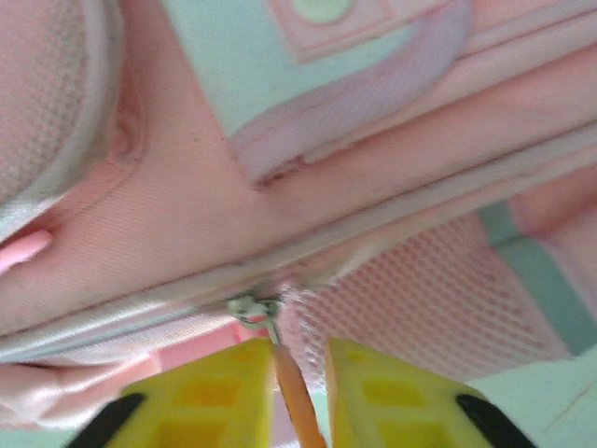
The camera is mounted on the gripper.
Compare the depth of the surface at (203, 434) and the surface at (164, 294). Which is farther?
surface at (164, 294)
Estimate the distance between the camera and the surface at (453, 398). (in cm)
6.3
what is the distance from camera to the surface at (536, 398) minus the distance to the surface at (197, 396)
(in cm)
10.0
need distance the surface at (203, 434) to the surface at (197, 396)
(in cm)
1.2
